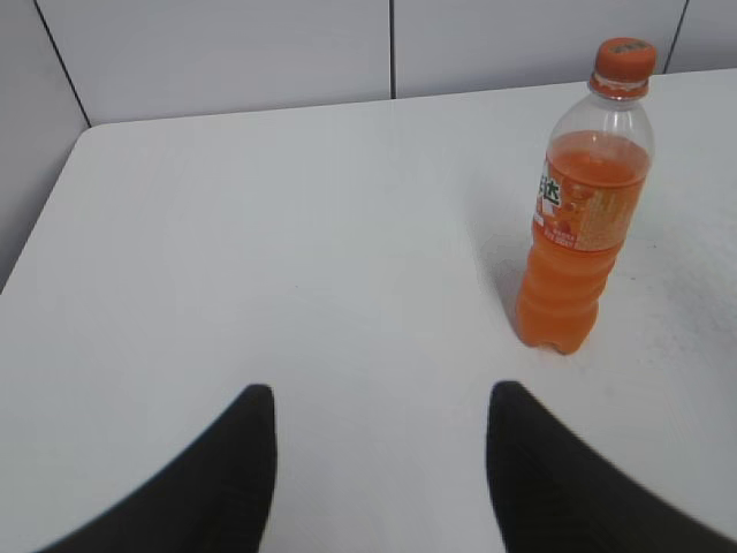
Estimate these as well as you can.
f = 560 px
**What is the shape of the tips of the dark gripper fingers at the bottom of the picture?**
The tips of the gripper fingers are rounded.

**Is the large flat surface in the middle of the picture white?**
Yes, the large flat surface is white.

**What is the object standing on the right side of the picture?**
It is a plastic bottle of orange-coloured drink.

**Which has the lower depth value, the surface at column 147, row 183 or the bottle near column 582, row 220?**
The bottle near column 582, row 220

